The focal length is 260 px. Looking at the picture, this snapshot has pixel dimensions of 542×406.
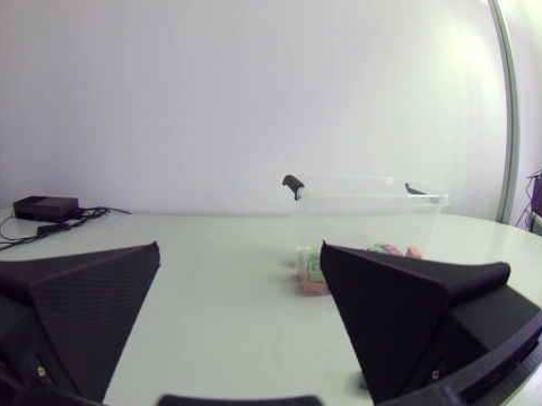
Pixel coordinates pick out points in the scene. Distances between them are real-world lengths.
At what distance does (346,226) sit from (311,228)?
0.175 ft

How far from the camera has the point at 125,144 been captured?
0.702 m

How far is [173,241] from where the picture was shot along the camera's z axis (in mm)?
580

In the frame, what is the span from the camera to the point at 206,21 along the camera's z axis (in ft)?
2.095

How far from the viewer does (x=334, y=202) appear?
1.111 ft

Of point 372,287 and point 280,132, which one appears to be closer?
point 372,287

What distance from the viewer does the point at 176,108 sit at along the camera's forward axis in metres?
0.701

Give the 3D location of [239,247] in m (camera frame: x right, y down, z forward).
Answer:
(-0.071, 0.104, 0.585)

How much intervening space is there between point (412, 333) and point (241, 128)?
0.753 m

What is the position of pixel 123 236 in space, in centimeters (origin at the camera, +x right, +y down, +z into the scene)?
(-37.3, 9.2, 57.5)

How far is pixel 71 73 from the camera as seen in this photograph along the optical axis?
0.596m

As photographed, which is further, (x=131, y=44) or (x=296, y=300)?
(x=131, y=44)

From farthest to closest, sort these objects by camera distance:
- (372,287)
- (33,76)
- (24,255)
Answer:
1. (33,76)
2. (24,255)
3. (372,287)

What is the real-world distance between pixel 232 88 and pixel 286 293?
59.8cm

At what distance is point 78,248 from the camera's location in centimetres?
46.5

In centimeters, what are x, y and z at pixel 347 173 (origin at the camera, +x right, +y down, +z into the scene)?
(26.0, -9.8, 83.8)

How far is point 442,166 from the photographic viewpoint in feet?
2.960

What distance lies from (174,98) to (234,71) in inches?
7.97

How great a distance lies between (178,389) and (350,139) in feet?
2.666

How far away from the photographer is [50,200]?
2.017 feet

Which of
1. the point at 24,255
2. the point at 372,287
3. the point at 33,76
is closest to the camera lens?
the point at 372,287

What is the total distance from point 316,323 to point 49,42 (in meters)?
1.183
